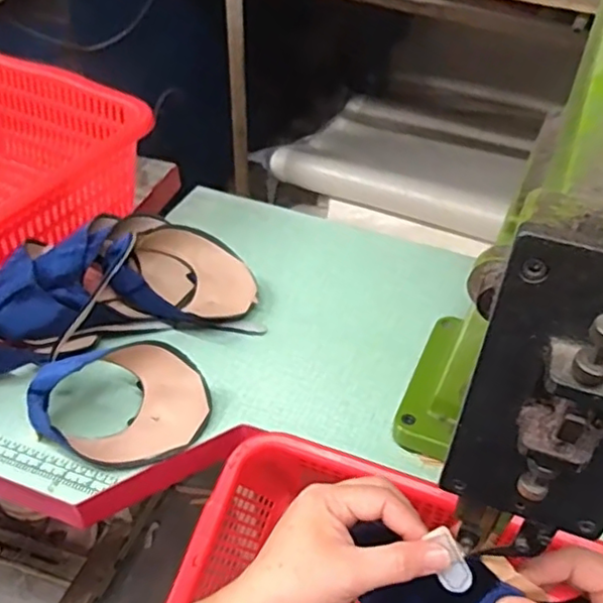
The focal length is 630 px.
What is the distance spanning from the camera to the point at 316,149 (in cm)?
177.1

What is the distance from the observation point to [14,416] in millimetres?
598

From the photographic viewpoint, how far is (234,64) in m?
1.406

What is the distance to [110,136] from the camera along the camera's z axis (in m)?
0.724

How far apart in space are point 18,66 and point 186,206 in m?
0.275

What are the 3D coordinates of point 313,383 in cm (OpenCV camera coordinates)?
(1.2, 8.7, 64.2)

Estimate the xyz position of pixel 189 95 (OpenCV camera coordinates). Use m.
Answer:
(-0.279, -0.504, 1.700)

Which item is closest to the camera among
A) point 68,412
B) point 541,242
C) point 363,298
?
point 541,242

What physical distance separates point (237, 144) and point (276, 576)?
51.08 inches

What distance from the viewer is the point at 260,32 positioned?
7.075 feet

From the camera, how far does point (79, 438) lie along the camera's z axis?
55.9 centimetres

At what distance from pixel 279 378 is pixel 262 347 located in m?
0.050

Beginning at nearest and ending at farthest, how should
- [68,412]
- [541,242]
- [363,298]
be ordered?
[541,242] → [68,412] → [363,298]

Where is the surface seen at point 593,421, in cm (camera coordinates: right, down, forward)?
(11.3, 4.7, 23.6)

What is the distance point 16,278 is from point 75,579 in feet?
2.561

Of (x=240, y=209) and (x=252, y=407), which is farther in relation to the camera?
(x=240, y=209)

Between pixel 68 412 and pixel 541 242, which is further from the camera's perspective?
pixel 68 412

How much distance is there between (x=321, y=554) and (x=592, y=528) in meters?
0.136

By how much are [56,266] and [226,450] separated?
0.802 ft

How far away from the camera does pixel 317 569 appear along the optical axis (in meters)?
0.316

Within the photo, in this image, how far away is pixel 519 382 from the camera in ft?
0.786

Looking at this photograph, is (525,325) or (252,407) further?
(252,407)

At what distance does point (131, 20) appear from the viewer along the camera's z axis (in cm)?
146.2
